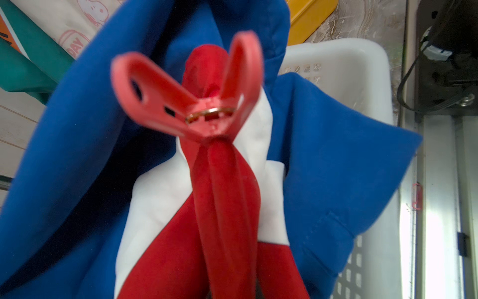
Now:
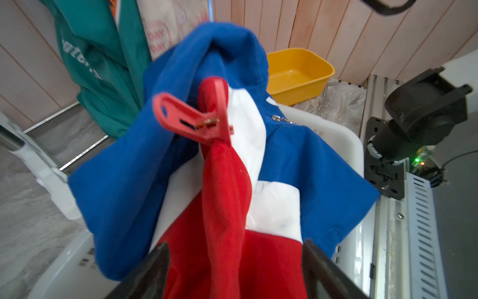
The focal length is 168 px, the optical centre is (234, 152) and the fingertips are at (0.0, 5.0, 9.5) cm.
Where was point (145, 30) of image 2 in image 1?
[63, 49]
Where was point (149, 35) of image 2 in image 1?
[69, 51]
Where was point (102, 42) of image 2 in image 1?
[36, 85]
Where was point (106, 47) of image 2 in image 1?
[45, 87]
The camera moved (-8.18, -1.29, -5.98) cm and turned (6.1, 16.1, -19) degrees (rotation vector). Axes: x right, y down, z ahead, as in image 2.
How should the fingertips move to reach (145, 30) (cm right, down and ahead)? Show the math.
Match in image 1: (63, 49)
Lens distortion: small
Corrected for the turn = (63, 49) rotated by (-6.1, -16.1, 19) degrees = (15, -32)
Disparity in x = 15 - 145 = -130 px
Pixels from centre = 15 - 234 = -219 px
Depth = (focal length * move right - pixels from centre * move ahead) / disparity = (168 * (-8.18) - (-219) * (-5.98)) / (-130) = (-1374.24 - 1309.62) / (-130) = -2683.86 / (-130) = 20.6 cm
Right of the camera ~ -11.0 cm
Down from the camera ~ -14.2 cm
Offset = (right, down, depth) - fingertips = (-11.0, -14.2, 20.6) - (0.0, 5.0, 9.5) = (-11.0, -19.2, 11.1) cm
Between the fingers? no
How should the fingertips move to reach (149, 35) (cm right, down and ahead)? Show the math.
Match in image 1: (69, 51)
Lens distortion: small
Corrected for the turn = (69, 51) rotated by (-6.1, -16.1, 19) degrees = (24, -25)
Disparity in x = 24 - 149 = -125 px
Pixels from centre = 24 - 234 = -210 px
Depth = (focal length * move right - pixels from centre * move ahead) / disparity = (168 * (-8.18) - (-210) * (-5.98)) / (-125) = (-1374.24 - 1255.8) / (-125) = -2630.04 / (-125) = 21.0 cm
Right of the camera ~ -10.7 cm
Down from the camera ~ -13.8 cm
Offset = (right, down, depth) - fingertips = (-10.7, -13.8, 21.0) - (0.0, 5.0, 9.5) = (-10.7, -18.8, 11.5) cm
Between the fingers? no
